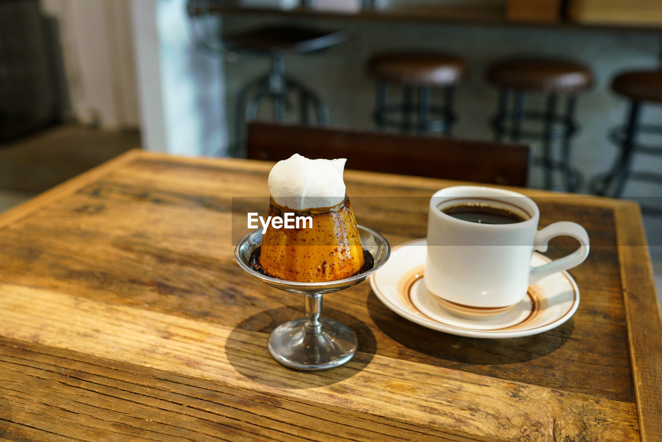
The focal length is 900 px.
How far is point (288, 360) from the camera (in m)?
0.630
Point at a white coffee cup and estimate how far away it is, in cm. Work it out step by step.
Location: (490, 250)
Endpoints: (426, 258), (588, 240)
Size in the image = √((588 - 426)² + (258 - 240)²) = 163 px
Real size ≈ 11.7 cm
Distance = focal length · real size / size in the image = 900 · 11.7 / 163 = 64.6 cm
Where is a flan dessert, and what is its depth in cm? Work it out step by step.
Location: (316, 226)
Endpoints: (304, 158), (316, 281)
Size in the image = √((316 - 304)² + (281 - 158)²) = 124 px
Real size ≈ 8.4 cm
Distance = focal length · real size / size in the image = 900 · 8.4 / 124 = 61.0 cm
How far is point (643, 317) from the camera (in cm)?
69.6
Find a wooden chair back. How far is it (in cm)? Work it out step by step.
Location: (393, 151)
Endpoints: (248, 137), (528, 167)
Size in the image = √((528 - 248)² + (167 - 137)²) = 282 px
Real size ≈ 33.2 cm
Distance = focal length · real size / size in the image = 900 · 33.2 / 282 = 106.0 cm
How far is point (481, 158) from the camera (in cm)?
103.1
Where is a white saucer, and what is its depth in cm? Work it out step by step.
Location: (434, 316)
Endpoints: (370, 284), (572, 314)
Size in the image = √((572 - 370)² + (314 - 284)²) = 204 px
Real size ≈ 15.5 cm
Distance = focal length · real size / size in the image = 900 · 15.5 / 204 = 68.4 cm
